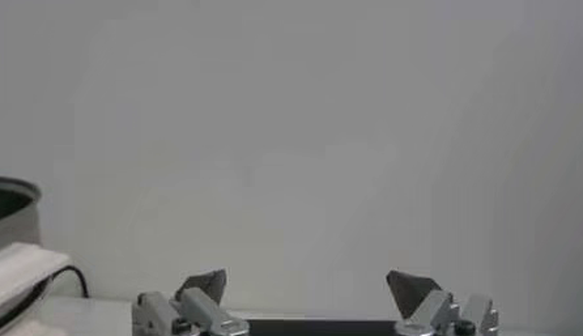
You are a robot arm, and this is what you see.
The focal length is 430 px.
Q1. How much farther away does the point at (365, 21) sit than the point at (181, 334)?
A: 108 cm
B: 63 cm
C: 21 cm
D: 37 cm
A1. D

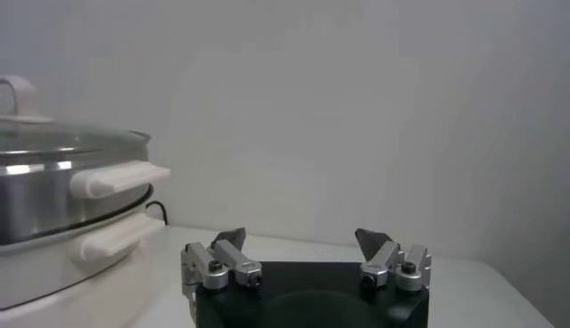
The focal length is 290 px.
Q2. How much farther away does the point at (315, 211) sit than the point at (420, 36)?
A: 9 cm
B: 14 cm
A2. A

